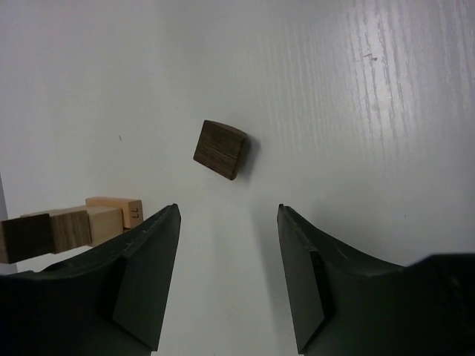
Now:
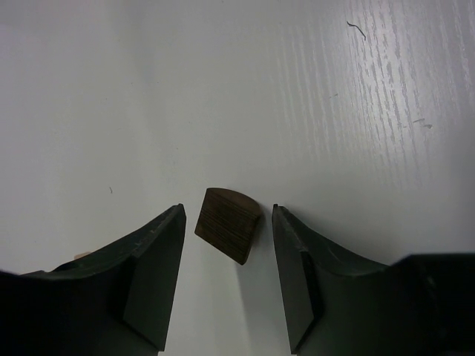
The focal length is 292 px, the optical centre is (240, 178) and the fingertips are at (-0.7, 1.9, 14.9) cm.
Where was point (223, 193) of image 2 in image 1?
[217, 124]
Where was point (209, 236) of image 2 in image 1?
[205, 160]
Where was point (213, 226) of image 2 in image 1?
[208, 150]
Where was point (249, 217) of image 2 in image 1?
[238, 139]
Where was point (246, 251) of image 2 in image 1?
[235, 169]
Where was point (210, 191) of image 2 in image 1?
[207, 122]
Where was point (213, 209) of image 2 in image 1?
[209, 136]
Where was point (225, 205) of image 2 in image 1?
[219, 131]
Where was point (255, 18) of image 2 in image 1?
out of view
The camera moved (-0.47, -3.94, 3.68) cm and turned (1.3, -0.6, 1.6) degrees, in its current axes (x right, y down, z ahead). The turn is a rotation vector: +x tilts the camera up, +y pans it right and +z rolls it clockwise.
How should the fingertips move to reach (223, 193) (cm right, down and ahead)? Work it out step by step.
Same point in image 1: (217, 124)
Lens distortion: small
Corrected for the turn = (217, 124) rotated by (-1.3, 0.6, -1.6) degrees = (219, 131)
Disparity in y = 131 - 193 = -62 px
Pixels from centre = 131 - 178 = -47 px
Depth = (focal length · move down - pixels from centre · move ahead) / disparity = (292 · (-3.94) - (-47) · 3.68) / (-62) = (-1150.48 - (-172.96)) / (-62) = -977.52 / (-62) = 15.8 cm
Right of the camera = (x - centre x) · depth / focal length = (223 - 240) · 15.8 / 292 = -0.9 cm
Down from the camera = (y - centre y) · depth / focal length = (193 - 178) · 15.8 / 292 = 0.8 cm
From the fingertips = (right, down, depth) - fingertips = (-0.9, 0.8, 15.8) - (-0.7, 1.9, 14.9) = (-0.2, -1.1, 0.9) cm
Is that point where the fingertips would close? maybe
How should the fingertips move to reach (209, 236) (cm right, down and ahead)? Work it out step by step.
Same point in image 1: (205, 160)
Lens distortion: small
Corrected for the turn = (205, 160) rotated by (-1.3, 0.6, -1.6) degrees = (208, 168)
Disparity in y = 168 - 236 = -68 px
Pixels from centre = 168 - 178 = -10 px
Depth = (focal length · move down - pixels from centre · move ahead) / disparity = (292 · (-3.94) - (-10) · 3.68) / (-68) = (-1150.48 - (-36.8)) / (-68) = -1113.68 / (-68) = 16.4 cm
Right of the camera = (x - centre x) · depth / focal length = (209 - 240) · 16.4 / 292 = -1.7 cm
Down from the camera = (y - centre y) · depth / focal length = (236 - 178) · 16.4 / 292 = 3.3 cm
From the fingertips = (right, down, depth) - fingertips = (-1.7, 3.3, 16.4) - (-0.7, 1.9, 14.9) = (-1.0, 1.4, 1.5) cm
Is that point where the fingertips would close? no
